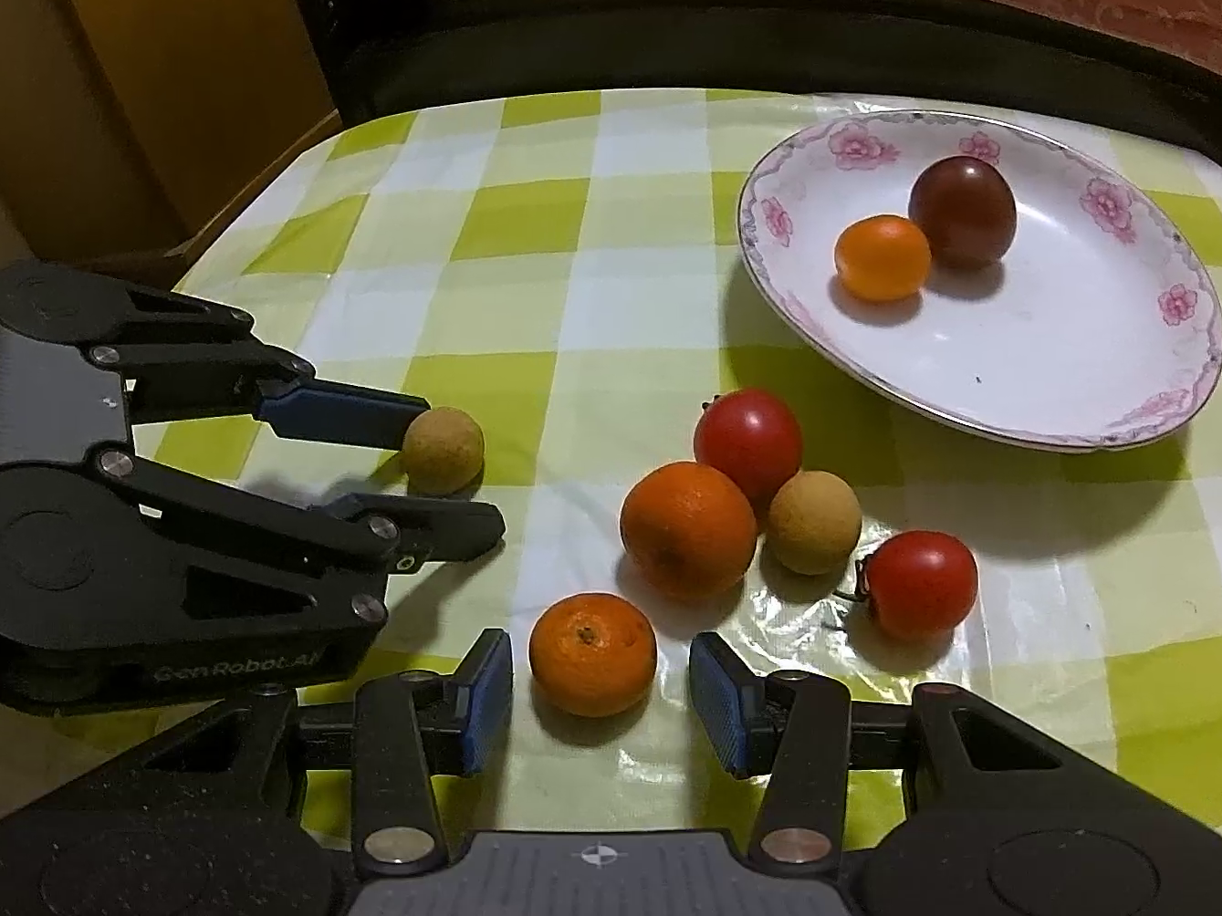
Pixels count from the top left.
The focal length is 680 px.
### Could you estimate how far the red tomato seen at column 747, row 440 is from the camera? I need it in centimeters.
Approximately 17.6 centimeters.

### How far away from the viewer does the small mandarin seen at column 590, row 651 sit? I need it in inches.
I'd say 5.5 inches.

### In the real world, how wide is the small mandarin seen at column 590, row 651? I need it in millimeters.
Best guess: 28 millimeters.

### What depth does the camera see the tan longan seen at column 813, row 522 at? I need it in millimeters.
Roughly 166 millimeters.

